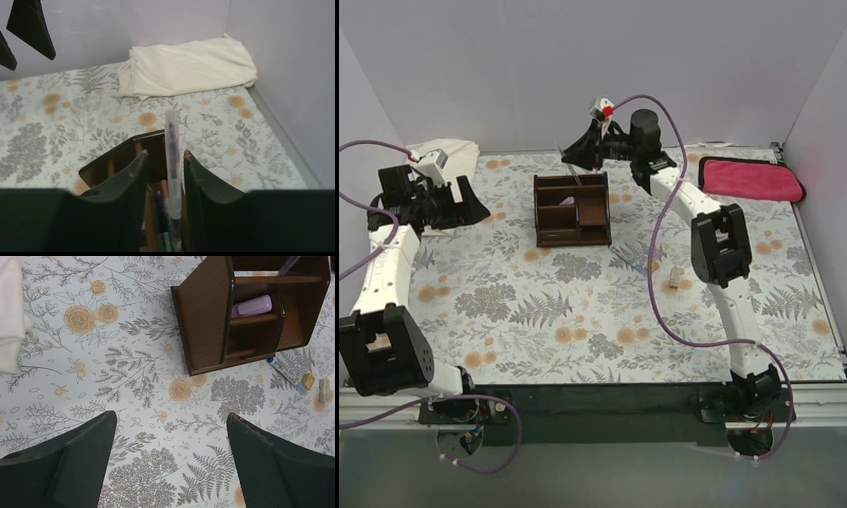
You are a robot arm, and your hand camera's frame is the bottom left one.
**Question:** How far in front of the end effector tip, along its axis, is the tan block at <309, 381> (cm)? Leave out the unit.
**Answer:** 23.8

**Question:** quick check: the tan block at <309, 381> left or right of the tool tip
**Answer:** right

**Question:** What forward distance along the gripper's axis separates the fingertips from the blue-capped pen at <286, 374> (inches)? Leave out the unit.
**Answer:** 9.1

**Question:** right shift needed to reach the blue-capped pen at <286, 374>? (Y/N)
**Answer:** Y

